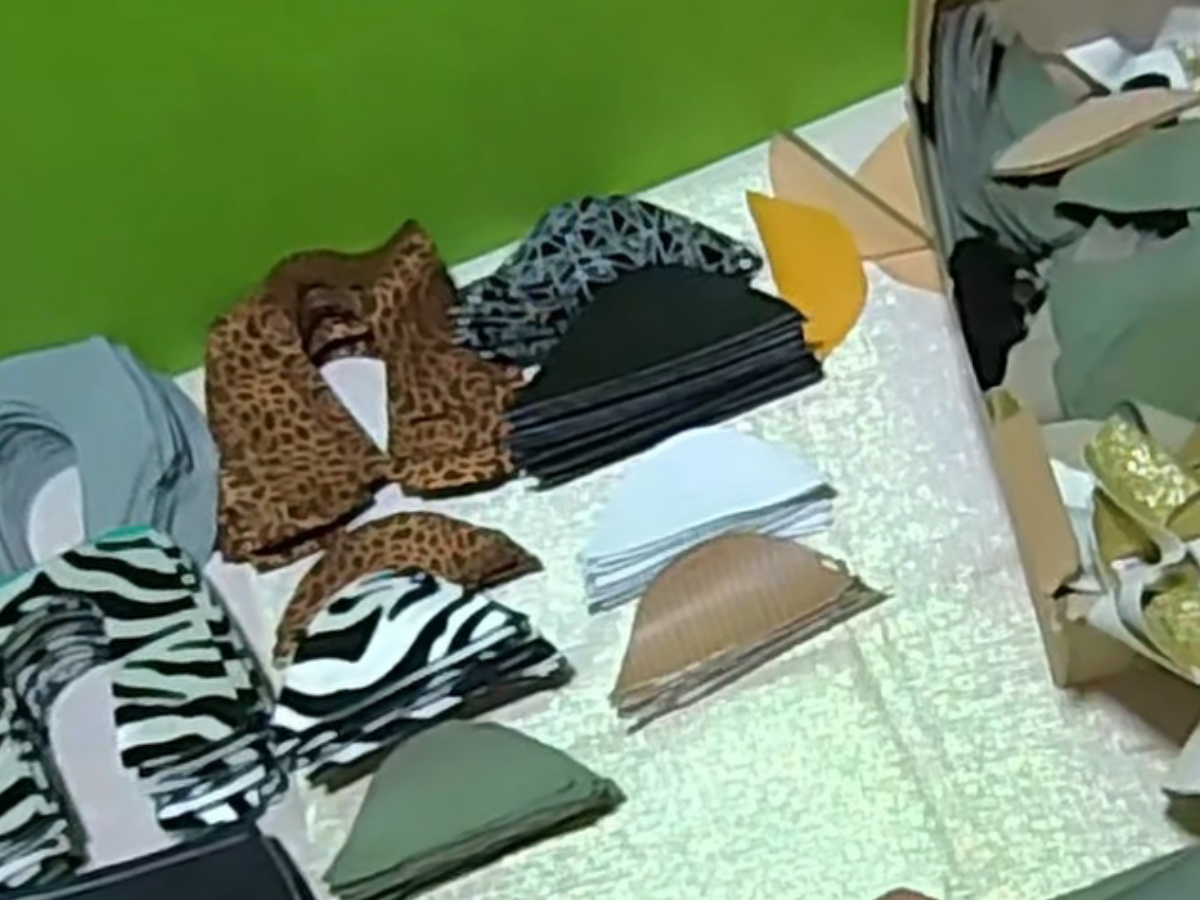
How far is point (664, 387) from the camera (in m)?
0.648
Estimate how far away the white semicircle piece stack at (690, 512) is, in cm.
64.8
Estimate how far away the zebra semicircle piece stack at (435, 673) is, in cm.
60.9
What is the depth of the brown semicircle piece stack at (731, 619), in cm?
62.9
